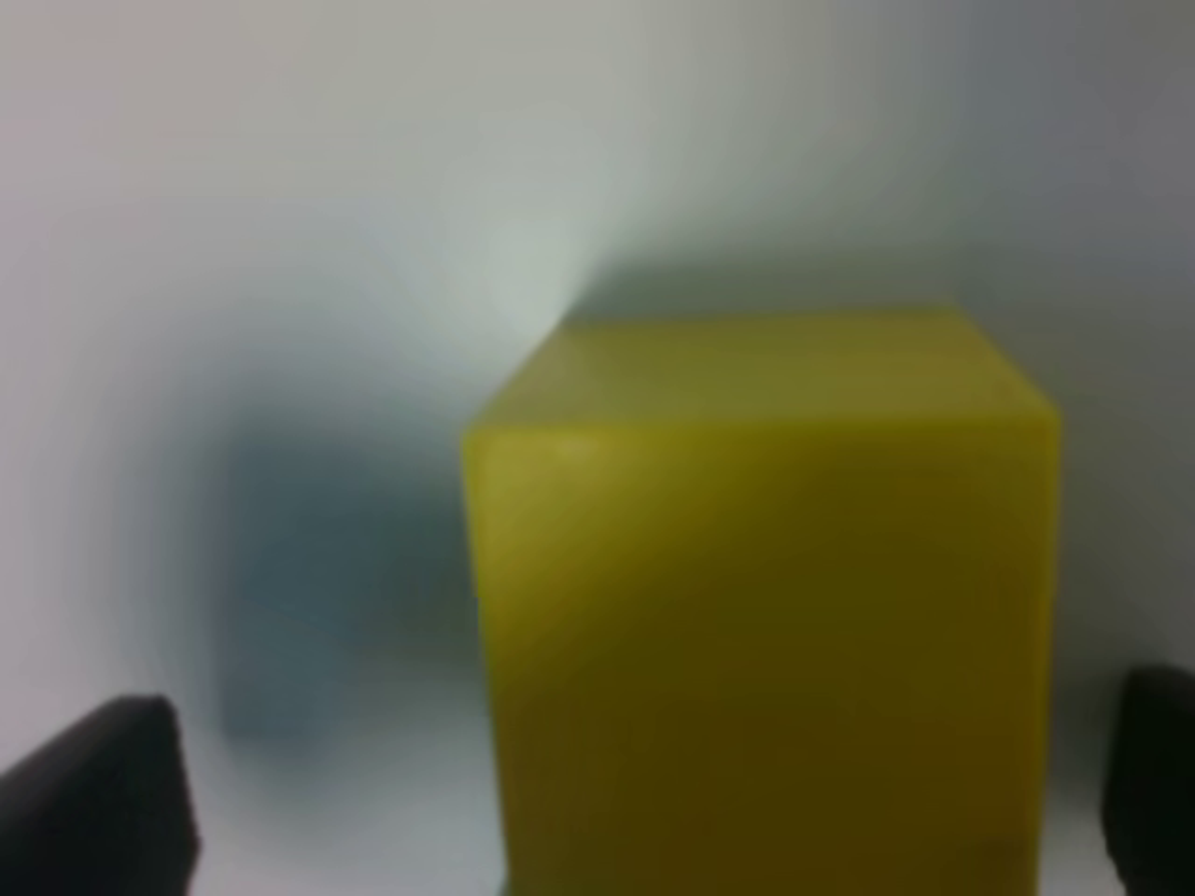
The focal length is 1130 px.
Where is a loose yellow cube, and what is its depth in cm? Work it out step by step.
Position in the image: (766, 598)
Edge pixels: (480, 602), (1052, 602)
Apparent size = 1052 - 480 = 572 px
True size ≈ 4.6 cm
Depth = focal length · true size / apparent size = 1130 · 4.6 / 572 = 9.1 cm
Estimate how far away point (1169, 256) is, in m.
0.114
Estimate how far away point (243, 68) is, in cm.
11.8
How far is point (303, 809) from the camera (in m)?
0.141
